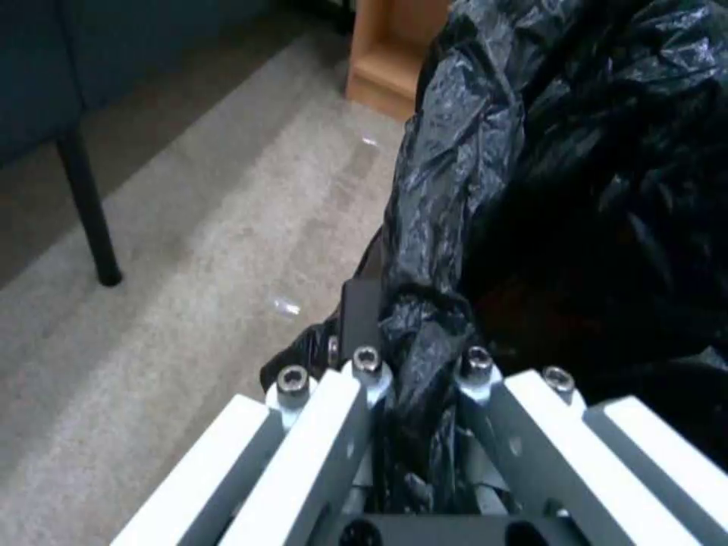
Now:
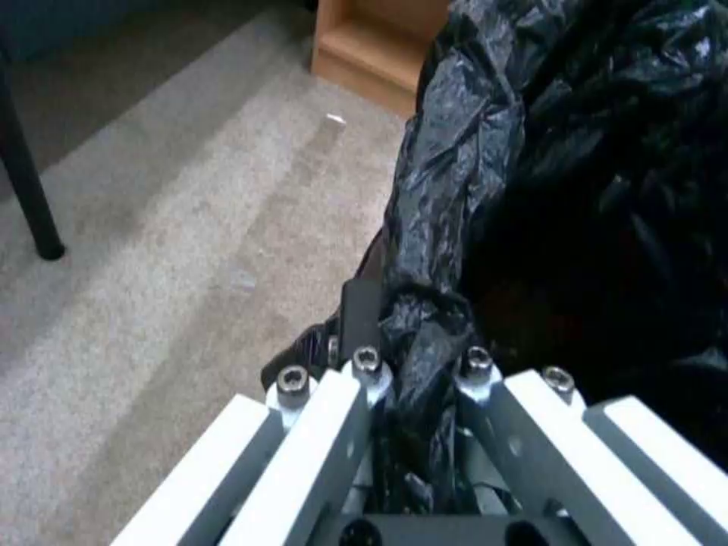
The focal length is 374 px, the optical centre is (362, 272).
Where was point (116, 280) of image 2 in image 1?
[168, 306]
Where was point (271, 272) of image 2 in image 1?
[312, 298]
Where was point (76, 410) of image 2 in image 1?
[136, 433]
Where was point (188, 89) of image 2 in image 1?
[230, 118]
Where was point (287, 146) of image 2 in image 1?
[325, 171]
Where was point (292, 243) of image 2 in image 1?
[332, 268]
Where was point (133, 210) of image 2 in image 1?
[182, 237]
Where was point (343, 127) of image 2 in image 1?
[378, 150]
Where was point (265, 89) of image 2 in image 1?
[302, 115]
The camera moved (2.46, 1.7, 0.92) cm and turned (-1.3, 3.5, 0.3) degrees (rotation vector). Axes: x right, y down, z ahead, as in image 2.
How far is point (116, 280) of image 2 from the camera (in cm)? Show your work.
In image 1: (168, 306)
Lens distortion: small, but non-square pixels can throw off triangulation
Estimated depth ≈ 48.1 cm
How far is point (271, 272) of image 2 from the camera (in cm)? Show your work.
In image 1: (312, 298)
Lens distortion: small
With the camera's turn undone = (312, 298) rotated by (1.3, -3.5, -0.3) degrees = (289, 290)
Shift in x = 289 - 271 = 18 px
Pixels from centre = 289 - 362 = -73 px
Depth = (focal length * move right - pixels from centre * move ahead) / shift = (374 * 2.46 - (-73) * 0.92) / 18 = (920.04 - (-67.16)) / 18 = 987.2 / 18 = 54.8 cm
